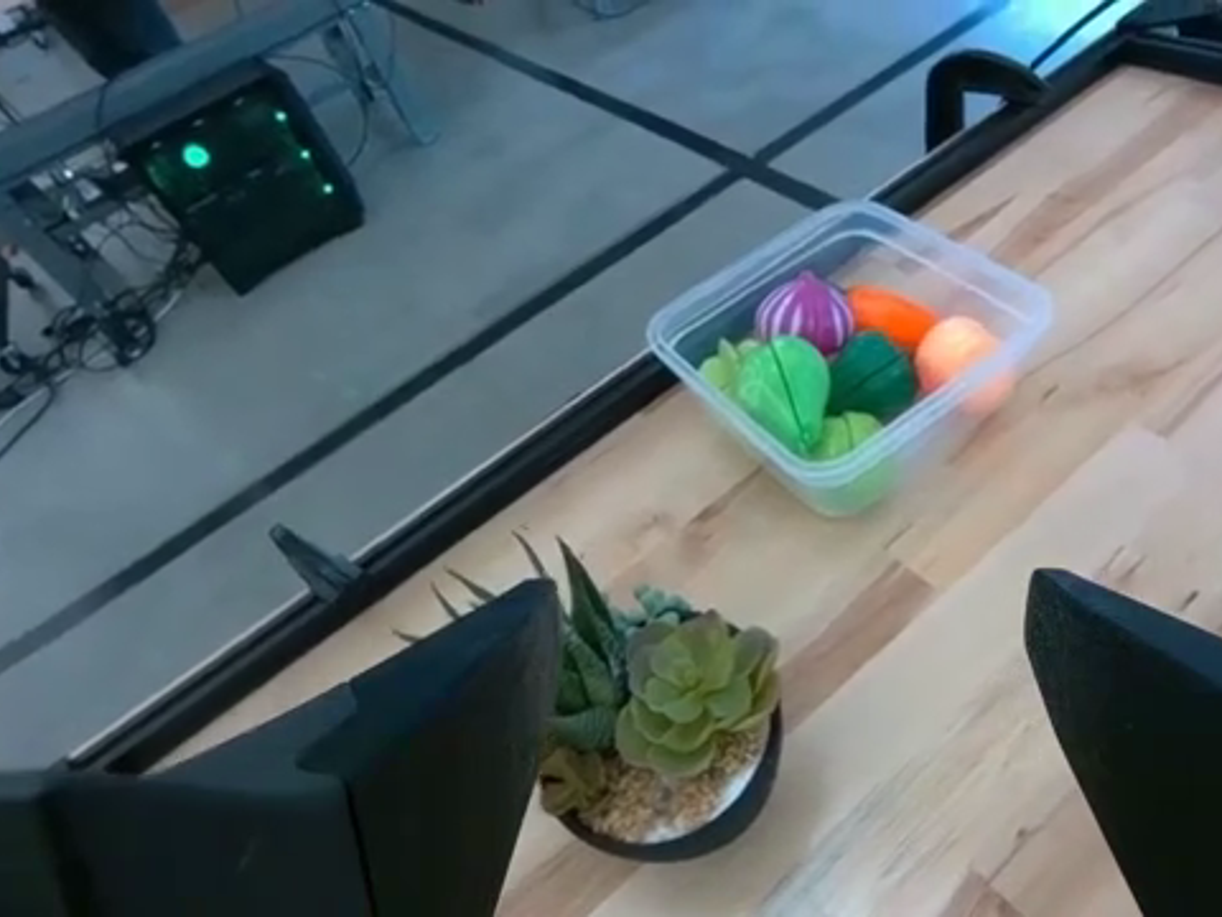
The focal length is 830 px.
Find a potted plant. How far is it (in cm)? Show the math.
Position in the image: (663, 747)
Endpoints: (649, 858), (675, 597)
Span in the image = √((675 − 649)² + (858 − 597)²) = 262 px
Real span ≈ 10.6 cm
Depth = focal length × real span / span in the image = 830 × 10.6 / 262 = 33.6 cm
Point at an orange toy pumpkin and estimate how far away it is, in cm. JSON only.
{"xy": [889, 314], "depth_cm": 48.1}
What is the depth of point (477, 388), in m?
1.973
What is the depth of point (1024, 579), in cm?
39.9
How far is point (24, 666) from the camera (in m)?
1.737
